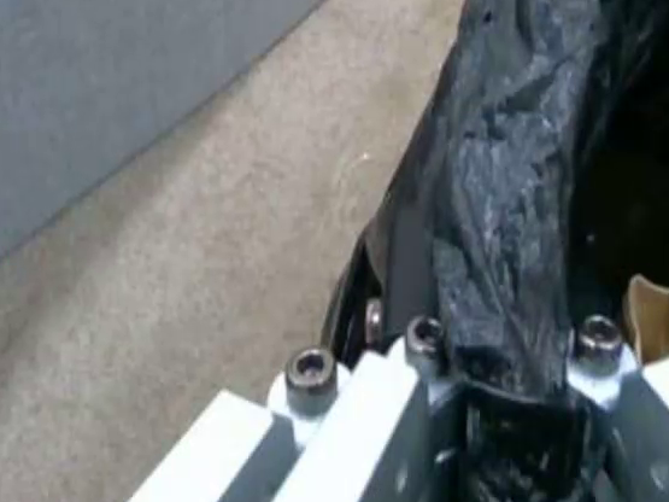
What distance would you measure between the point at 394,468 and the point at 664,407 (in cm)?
3.8

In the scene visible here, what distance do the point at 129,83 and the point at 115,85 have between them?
13mm

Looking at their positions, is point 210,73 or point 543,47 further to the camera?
point 210,73

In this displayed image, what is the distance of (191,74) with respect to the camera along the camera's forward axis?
0.551m

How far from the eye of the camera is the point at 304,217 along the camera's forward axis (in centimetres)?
53.8

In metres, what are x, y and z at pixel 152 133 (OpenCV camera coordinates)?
(-0.161, -0.080, 0.553)

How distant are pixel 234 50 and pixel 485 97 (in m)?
0.508

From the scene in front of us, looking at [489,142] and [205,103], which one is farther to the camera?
[205,103]

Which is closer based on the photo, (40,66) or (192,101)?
(40,66)

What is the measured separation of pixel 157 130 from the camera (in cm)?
55.7

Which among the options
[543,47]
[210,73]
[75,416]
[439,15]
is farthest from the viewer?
[439,15]

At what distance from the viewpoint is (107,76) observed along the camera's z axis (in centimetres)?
48.2

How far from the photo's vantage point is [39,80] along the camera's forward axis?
0.438 meters

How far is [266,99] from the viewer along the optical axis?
59.7 cm

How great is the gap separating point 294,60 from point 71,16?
241mm

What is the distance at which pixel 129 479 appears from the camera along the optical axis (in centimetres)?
43.8

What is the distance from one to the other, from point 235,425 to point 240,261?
435mm

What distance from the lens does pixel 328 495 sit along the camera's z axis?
7.3 cm

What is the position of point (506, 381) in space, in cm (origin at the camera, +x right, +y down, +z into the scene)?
(2.7, 1.5, 8.9)

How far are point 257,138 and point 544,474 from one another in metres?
0.508

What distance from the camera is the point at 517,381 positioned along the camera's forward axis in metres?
0.089

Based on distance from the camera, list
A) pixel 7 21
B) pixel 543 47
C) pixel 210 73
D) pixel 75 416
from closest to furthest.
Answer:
pixel 543 47
pixel 7 21
pixel 75 416
pixel 210 73

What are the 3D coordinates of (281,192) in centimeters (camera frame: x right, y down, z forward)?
(-4.6, -4.1, 54.9)
